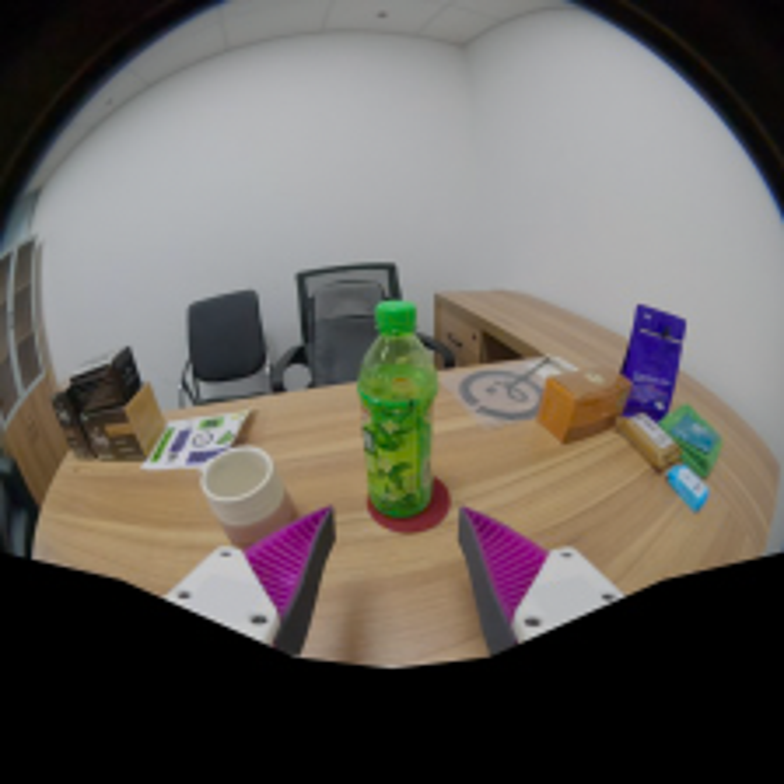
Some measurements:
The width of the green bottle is 5.2 cm.
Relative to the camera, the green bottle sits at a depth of 21.9 cm.
